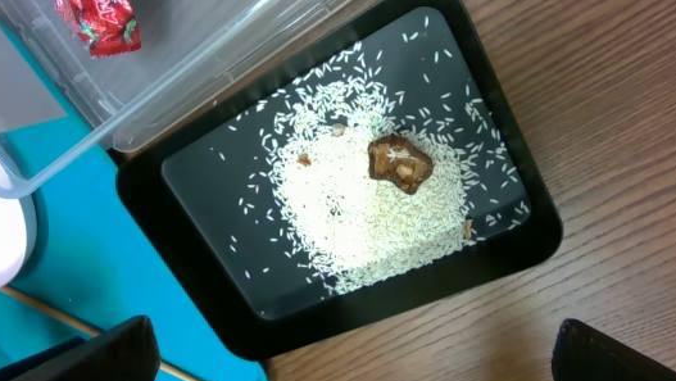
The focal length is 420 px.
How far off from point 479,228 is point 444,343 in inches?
4.36

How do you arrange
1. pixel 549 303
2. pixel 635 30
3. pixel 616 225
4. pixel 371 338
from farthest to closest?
pixel 371 338 → pixel 549 303 → pixel 616 225 → pixel 635 30

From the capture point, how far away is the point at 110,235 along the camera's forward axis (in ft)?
1.238

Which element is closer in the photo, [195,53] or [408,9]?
[408,9]

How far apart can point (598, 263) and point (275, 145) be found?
0.251 m

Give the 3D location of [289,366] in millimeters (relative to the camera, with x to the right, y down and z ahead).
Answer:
(-45, 165, 391)

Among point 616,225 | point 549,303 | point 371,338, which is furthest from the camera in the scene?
point 371,338

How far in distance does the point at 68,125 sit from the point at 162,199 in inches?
3.93

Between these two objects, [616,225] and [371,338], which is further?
[371,338]

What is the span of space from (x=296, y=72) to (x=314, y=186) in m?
0.084

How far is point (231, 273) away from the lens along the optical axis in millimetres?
364

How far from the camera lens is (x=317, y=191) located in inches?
12.50

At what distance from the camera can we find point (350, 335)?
14.31 inches

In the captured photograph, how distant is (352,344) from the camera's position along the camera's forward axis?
36.7 cm

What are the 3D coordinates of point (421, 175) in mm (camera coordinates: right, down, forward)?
(55, -10, 273)

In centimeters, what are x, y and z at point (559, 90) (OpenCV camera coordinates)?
(14.2, -6.4, 25.9)

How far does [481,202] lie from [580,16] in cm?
13.1

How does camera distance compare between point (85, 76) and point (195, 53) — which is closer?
point (195, 53)

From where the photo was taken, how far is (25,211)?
1.246 feet

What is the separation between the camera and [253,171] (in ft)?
1.063

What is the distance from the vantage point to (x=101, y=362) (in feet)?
0.253

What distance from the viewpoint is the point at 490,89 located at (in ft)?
0.855

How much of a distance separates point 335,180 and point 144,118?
0.515 ft
